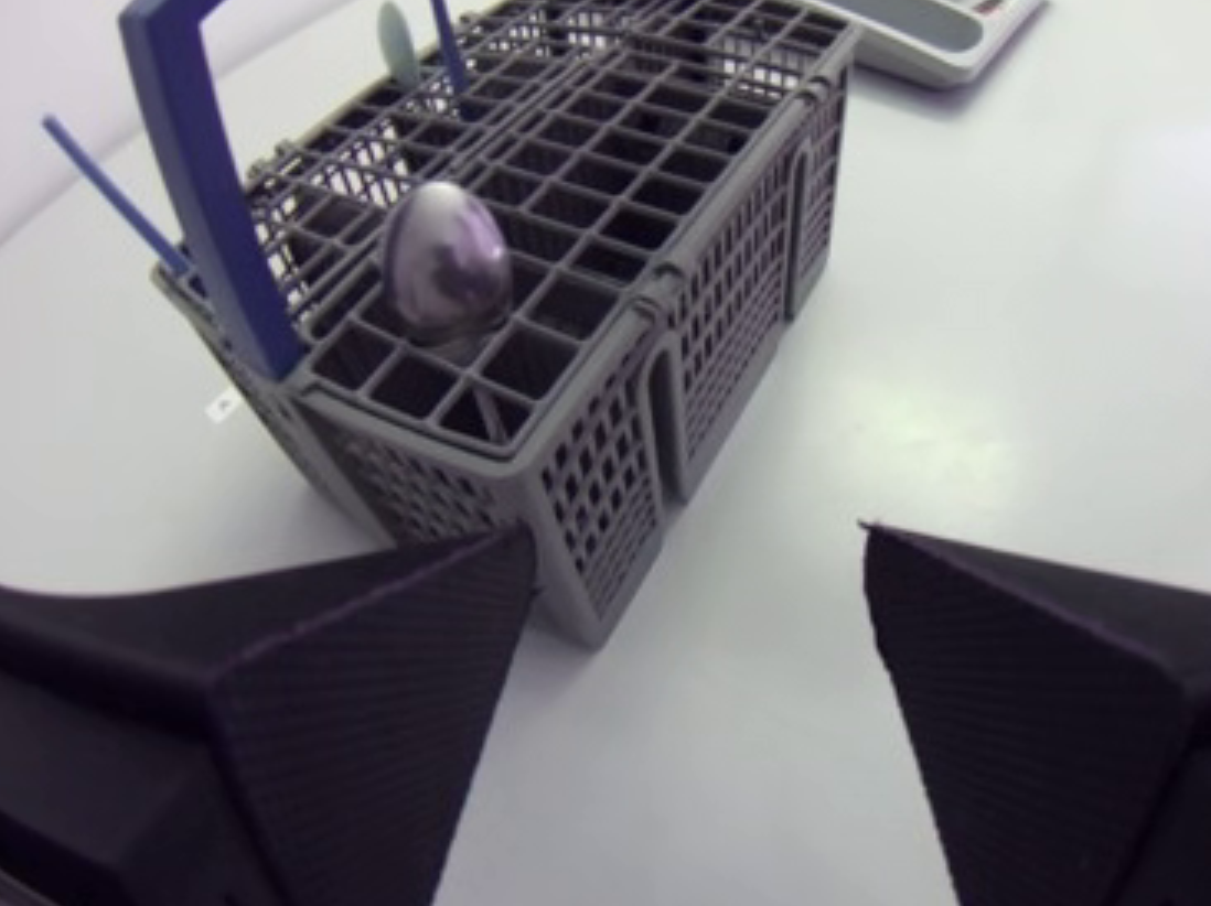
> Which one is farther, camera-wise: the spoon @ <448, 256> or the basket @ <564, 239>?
Farther: the basket
